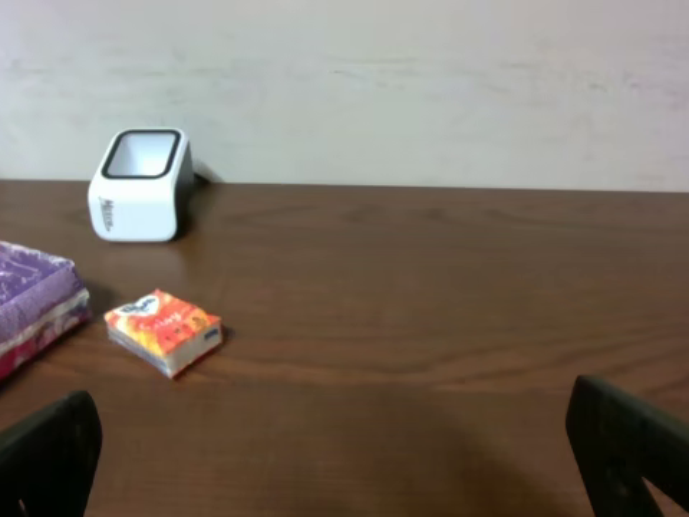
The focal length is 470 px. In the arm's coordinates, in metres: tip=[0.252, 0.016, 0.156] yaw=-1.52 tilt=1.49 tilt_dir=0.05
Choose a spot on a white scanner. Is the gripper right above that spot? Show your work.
White scanner: at (141, 185)
Where the gripper would land: below the image
Offset right in the image: about -0.180 m
Offset up in the image: about 0.359 m
Image right, in the arm's axes = (cos(yaw), sin(yaw)) = (cos(-1.52), sin(-1.52)) = (0.051, -0.999)
Image up, in the arm's axes = (-sin(yaw), cos(yaw)) = (0.999, 0.051)
Move = offset right * image right + offset up * image up = -0.180 * (0.051, -0.999) + 0.359 * (0.999, 0.051) = (0.349, 0.198) m
New position = tip + move = (0.252, 0.016) + (0.349, 0.198) = (0.601, 0.214) m
Distance to move = sqrt(0.349^2 + 0.198^2) = 0.401 m
Lined up (within 0.02 m)? 0.401 >= 0.02, so no
